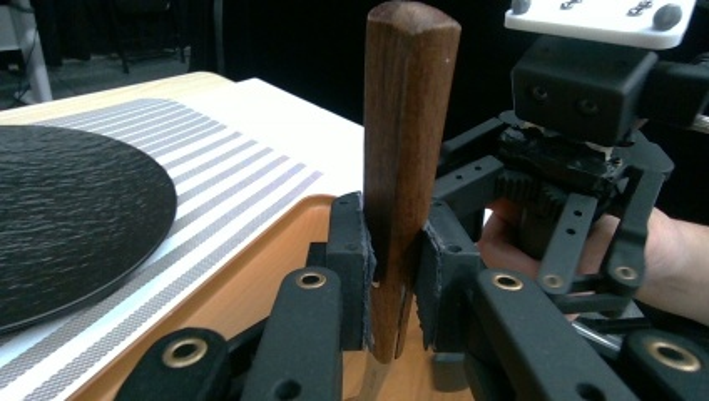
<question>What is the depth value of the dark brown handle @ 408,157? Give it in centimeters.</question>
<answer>7.8 cm.</answer>
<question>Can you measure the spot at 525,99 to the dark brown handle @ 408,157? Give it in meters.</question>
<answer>0.110 m.</answer>
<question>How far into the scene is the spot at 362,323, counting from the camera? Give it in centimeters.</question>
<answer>8.1 cm.</answer>
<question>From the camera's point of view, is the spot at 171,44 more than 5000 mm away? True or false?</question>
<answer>False.</answer>
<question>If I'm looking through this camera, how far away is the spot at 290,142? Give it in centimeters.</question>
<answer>45.4 cm.</answer>
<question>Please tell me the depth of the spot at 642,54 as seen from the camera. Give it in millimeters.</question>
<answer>133 mm.</answer>
